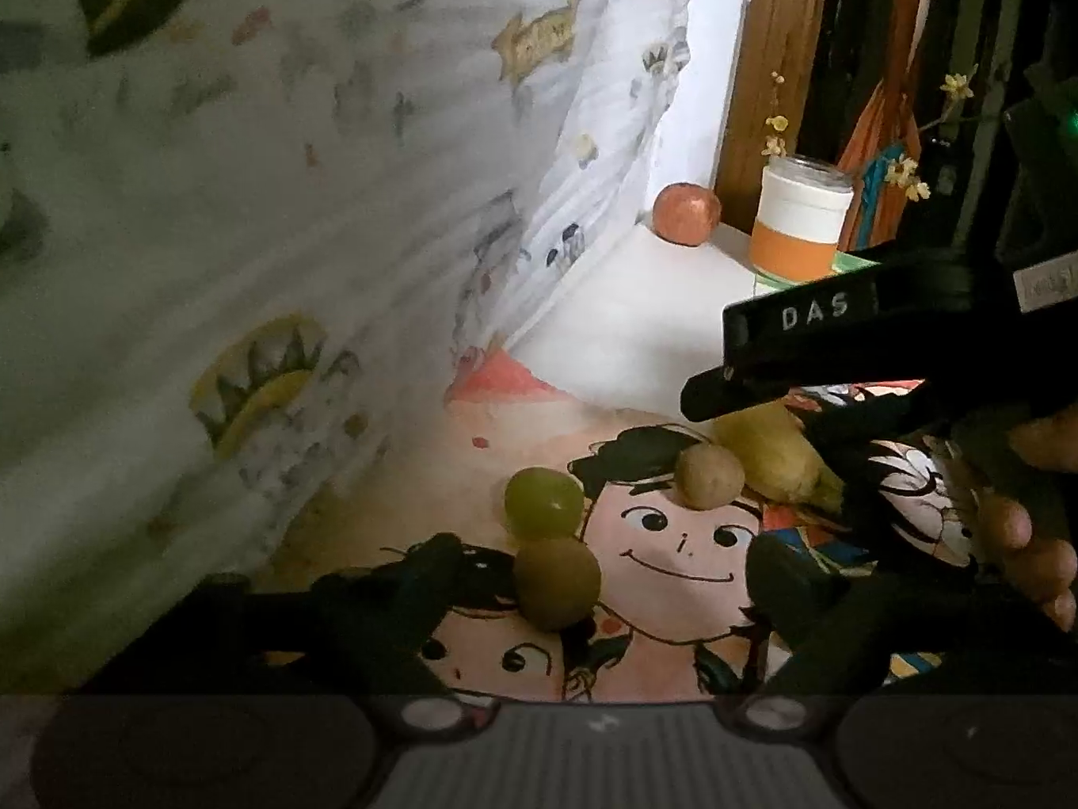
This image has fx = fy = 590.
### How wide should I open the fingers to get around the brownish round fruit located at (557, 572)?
~0.025 metres

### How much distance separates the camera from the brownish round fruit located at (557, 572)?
~0.162 metres

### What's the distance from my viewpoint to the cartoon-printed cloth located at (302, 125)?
~0.088 metres

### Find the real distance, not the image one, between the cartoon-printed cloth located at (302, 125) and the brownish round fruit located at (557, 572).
~0.130 metres

